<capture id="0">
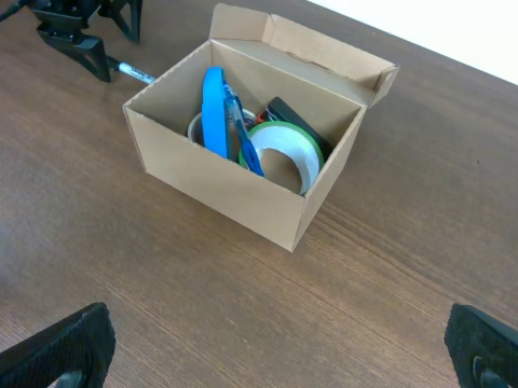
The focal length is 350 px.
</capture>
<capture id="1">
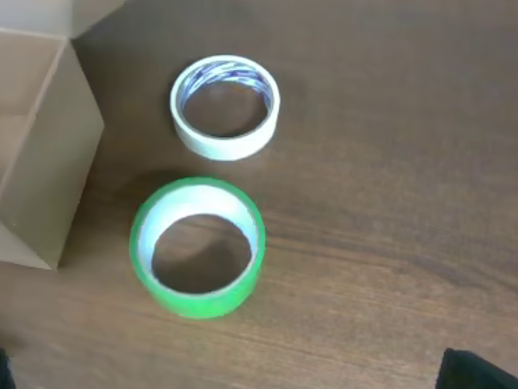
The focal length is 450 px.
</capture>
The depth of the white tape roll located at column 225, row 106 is 40cm.
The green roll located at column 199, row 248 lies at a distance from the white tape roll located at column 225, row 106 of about 13cm.
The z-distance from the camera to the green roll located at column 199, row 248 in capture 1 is 34cm.
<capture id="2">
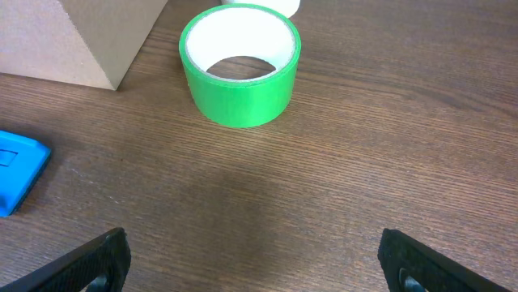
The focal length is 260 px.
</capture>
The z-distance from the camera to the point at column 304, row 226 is 18cm.
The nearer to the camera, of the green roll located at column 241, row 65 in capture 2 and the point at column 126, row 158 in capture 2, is the point at column 126, row 158 in capture 2.
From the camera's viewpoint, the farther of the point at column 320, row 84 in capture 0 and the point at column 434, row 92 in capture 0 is the point at column 434, row 92 in capture 0.
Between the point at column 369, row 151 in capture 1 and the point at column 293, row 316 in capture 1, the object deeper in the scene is the point at column 369, row 151 in capture 1.
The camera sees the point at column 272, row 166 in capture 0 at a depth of 42cm.
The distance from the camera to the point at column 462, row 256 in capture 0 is 37cm.
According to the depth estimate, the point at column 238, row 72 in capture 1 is 40cm from the camera.
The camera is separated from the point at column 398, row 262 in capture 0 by 36cm.
